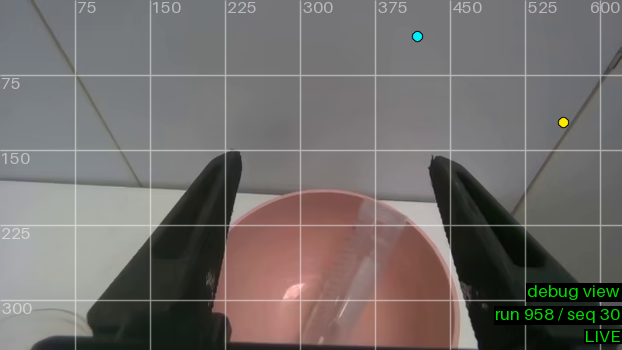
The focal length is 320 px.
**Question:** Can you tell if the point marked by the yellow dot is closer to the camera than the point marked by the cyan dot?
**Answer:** nope

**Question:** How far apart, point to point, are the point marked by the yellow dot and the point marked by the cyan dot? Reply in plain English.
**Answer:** Taking depth into account, the point marked by the yellow dot and the point marked by the cyan dot are 143 mm apart.

